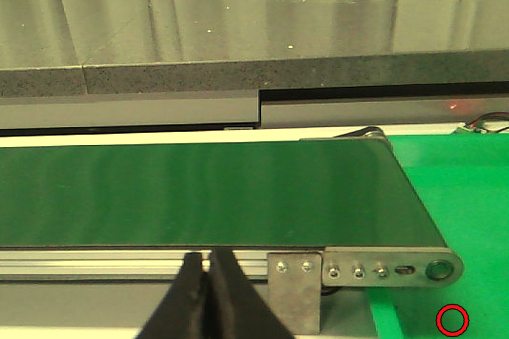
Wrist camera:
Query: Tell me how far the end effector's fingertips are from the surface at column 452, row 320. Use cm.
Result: 26.9 centimeters
